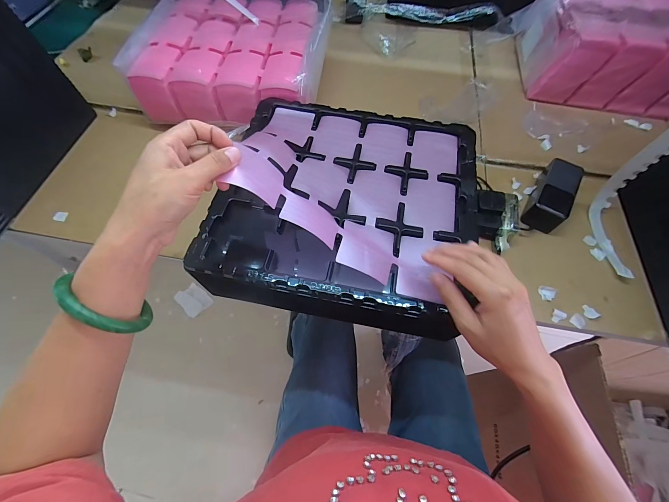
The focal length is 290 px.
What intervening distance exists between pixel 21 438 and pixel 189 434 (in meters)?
0.91

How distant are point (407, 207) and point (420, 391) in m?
0.38

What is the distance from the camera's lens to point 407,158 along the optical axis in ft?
1.55

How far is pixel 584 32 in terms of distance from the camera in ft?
1.81

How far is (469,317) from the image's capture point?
298 mm

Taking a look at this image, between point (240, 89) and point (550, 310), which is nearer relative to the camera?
point (550, 310)

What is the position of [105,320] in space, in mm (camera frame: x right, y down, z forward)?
(-188, 57, 242)

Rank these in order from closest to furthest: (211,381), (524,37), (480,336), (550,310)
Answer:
(480,336), (550,310), (524,37), (211,381)

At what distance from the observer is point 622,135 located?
0.62 m

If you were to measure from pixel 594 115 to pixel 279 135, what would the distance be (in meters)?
0.67

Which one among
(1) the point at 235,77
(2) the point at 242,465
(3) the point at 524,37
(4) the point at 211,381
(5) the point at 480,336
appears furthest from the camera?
(4) the point at 211,381

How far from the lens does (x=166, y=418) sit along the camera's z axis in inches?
38.98

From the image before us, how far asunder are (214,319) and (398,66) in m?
1.06

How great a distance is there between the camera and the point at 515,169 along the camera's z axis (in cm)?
59.9

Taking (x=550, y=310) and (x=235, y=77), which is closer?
(x=550, y=310)

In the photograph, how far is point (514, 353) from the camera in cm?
27.8

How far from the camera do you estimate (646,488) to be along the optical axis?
0.75m

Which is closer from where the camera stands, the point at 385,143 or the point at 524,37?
the point at 385,143

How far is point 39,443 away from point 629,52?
1013mm

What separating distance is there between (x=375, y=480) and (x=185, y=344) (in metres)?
1.06

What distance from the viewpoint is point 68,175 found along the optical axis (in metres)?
0.56

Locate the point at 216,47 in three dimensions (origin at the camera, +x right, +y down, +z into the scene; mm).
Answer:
(-226, -390, 563)

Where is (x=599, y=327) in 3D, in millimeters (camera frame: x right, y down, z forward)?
(391, 113, 434)
